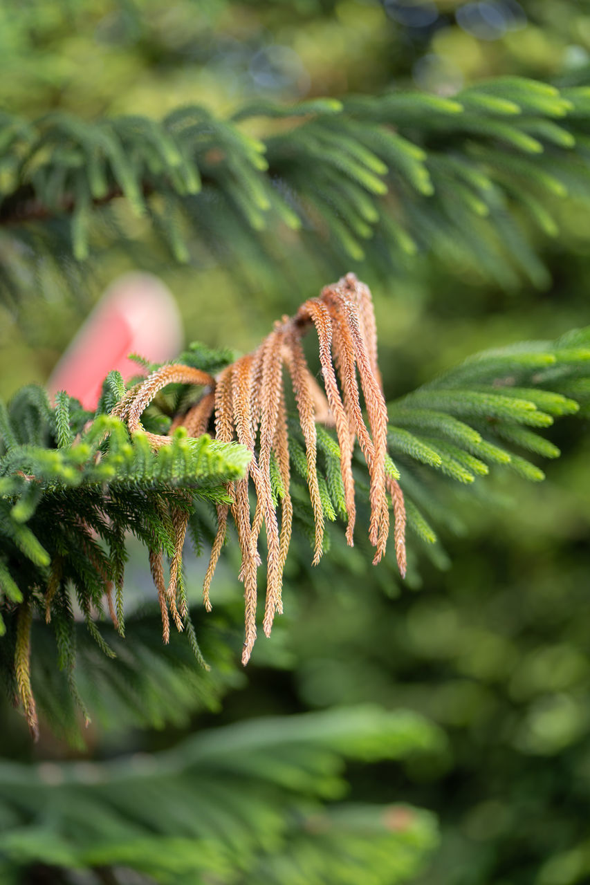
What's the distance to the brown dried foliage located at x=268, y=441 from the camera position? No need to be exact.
Along the camera's viewing axis, the brown dried foliage located at x=268, y=441 is 52 cm out.
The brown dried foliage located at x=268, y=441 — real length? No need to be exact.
In the real world, the longest dimension of the brown dried foliage located at x=268, y=441 is about 22 cm.
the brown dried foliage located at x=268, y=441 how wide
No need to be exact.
The width of the brown dried foliage located at x=268, y=441 is 15 cm.
